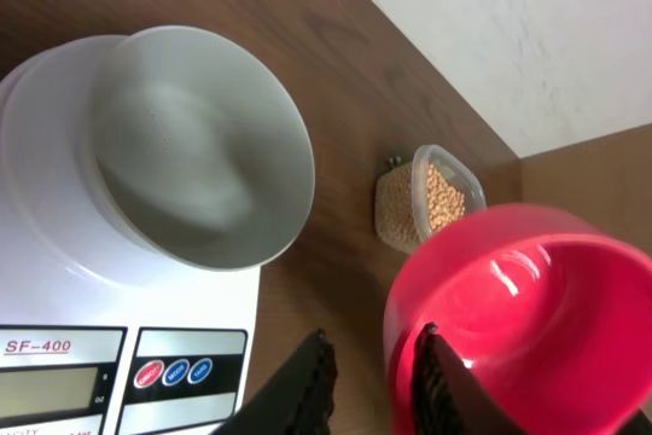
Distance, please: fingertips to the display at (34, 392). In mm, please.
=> 171 mm
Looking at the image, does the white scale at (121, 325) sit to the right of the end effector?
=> No
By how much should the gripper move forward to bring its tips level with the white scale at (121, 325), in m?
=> 0.081 m
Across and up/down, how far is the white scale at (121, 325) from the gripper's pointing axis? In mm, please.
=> Left by 129 mm, down by 63 mm
